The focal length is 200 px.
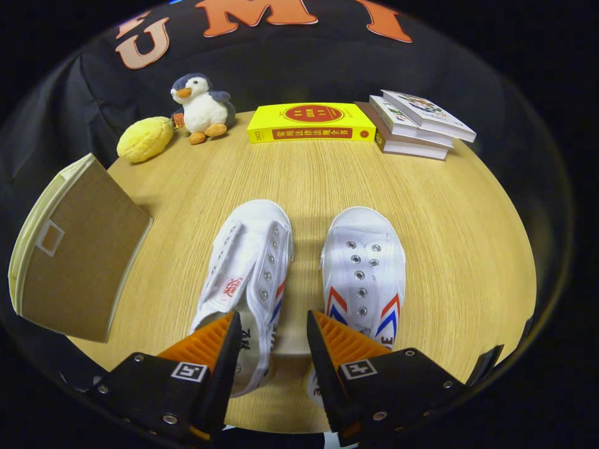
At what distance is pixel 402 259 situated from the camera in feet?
0.573

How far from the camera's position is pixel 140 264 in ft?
0.766

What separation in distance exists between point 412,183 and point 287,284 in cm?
26.8

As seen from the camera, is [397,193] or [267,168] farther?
[267,168]

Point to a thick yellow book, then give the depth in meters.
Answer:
[311, 123], 0.369 meters

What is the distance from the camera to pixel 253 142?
39.3 cm

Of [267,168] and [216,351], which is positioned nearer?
[216,351]

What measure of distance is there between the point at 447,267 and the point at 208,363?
0.273 meters

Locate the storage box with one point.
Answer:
(75, 262)

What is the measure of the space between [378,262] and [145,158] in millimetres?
578

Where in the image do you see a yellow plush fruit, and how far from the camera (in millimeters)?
(144, 139), 358 millimeters

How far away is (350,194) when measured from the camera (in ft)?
0.945

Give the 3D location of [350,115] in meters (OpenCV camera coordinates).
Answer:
(0.124, -0.279, 0.391)

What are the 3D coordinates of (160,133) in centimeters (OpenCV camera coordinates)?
(-34.2, -27.7, 38.5)

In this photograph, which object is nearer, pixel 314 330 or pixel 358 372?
pixel 358 372

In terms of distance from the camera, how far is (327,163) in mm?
334

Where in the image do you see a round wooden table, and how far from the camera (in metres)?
(446, 243), 0.229 metres

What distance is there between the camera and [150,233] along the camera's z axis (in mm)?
269

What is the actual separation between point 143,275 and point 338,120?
47.7 centimetres

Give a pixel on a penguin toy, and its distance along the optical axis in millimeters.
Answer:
(201, 107), 368 millimeters

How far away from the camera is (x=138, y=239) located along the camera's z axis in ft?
0.822

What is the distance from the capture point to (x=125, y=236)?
8.64 inches
